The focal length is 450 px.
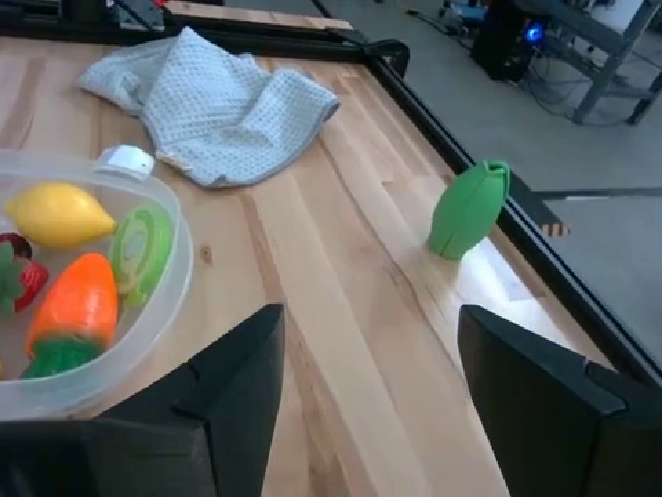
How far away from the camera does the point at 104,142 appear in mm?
410

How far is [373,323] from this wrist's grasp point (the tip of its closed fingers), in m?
0.219

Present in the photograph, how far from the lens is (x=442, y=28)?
397.7 centimetres

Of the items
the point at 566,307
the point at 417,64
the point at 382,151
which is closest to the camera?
the point at 566,307

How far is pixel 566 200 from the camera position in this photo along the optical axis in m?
2.337

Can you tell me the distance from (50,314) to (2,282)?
52mm

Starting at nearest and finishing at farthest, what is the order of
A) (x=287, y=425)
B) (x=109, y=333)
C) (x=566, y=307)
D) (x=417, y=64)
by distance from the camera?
1. (x=109, y=333)
2. (x=287, y=425)
3. (x=566, y=307)
4. (x=417, y=64)

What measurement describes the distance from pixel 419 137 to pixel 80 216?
15.32 inches

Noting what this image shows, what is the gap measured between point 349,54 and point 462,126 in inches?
87.81

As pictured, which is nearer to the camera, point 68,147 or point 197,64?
point 68,147

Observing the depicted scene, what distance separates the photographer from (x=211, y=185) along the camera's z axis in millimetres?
390

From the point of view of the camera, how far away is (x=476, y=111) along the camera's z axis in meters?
2.904

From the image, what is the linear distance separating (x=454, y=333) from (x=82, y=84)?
433mm

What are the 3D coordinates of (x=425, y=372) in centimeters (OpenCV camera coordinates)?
(6.4, 8.3, 30.4)

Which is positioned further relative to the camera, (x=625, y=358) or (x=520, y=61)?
(x=520, y=61)

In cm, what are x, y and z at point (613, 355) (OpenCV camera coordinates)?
(21.9, 8.3, 34.3)

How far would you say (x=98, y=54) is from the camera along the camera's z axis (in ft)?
1.725

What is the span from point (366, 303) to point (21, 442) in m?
0.308

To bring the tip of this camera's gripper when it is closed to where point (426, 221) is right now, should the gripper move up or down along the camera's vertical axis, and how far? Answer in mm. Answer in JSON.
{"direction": "up", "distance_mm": 44}

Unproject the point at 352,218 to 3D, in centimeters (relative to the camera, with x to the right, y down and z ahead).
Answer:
(1.9, -2.7, 40.6)

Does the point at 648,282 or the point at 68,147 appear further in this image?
the point at 648,282

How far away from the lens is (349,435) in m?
0.261

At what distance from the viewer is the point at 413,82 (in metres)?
3.020

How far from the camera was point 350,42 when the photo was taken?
681 mm

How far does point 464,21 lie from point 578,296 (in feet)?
13.704

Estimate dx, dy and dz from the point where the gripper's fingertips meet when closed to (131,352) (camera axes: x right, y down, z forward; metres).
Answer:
(-0.108, 0.032, 0.109)

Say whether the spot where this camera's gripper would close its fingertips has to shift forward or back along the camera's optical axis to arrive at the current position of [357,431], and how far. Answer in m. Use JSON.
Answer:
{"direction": "forward", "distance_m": 0.155}
